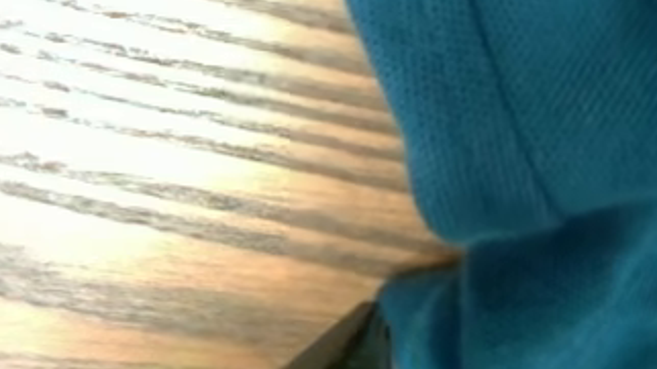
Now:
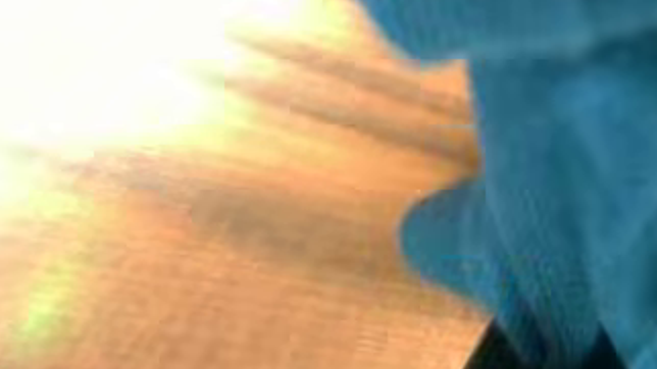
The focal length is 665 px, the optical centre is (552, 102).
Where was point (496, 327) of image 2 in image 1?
on the gripper
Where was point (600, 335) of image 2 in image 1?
on the gripper
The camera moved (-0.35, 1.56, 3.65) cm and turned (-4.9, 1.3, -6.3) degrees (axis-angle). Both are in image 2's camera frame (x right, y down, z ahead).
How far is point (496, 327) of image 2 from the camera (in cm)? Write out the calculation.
In image 1: it moves with the camera, so can't triangulate
Estimated depth: about 8.4 cm
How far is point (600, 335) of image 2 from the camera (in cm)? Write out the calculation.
In image 1: it moves with the camera, so can't triangulate
Estimated depth: about 8.2 cm
